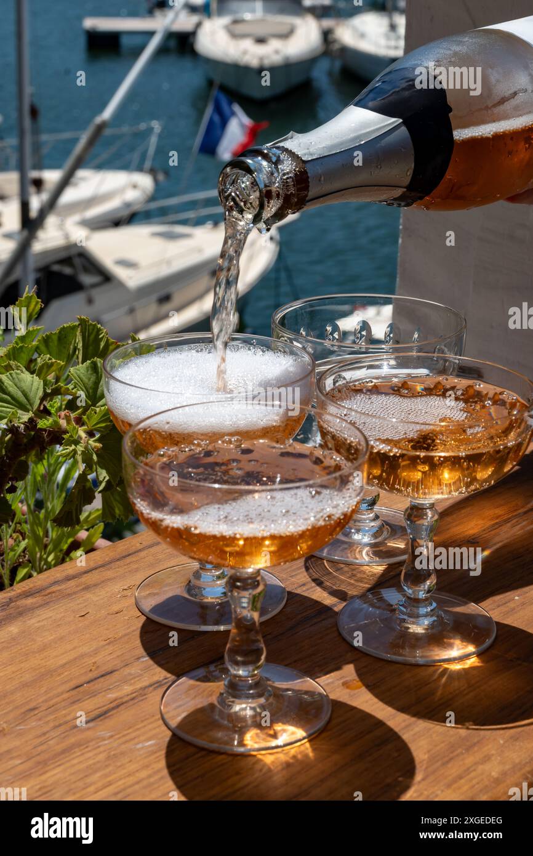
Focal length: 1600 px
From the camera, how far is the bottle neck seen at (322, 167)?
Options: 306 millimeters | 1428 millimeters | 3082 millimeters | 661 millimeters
661 millimeters
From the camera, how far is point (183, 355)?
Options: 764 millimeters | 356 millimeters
764 millimeters
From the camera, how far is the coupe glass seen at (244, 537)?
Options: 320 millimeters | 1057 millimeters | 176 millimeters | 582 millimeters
582 millimeters
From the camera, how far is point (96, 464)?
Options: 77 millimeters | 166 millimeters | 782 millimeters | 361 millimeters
782 millimeters
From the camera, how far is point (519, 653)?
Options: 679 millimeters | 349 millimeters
679 millimeters
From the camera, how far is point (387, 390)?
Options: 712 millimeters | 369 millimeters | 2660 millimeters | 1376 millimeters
712 millimeters
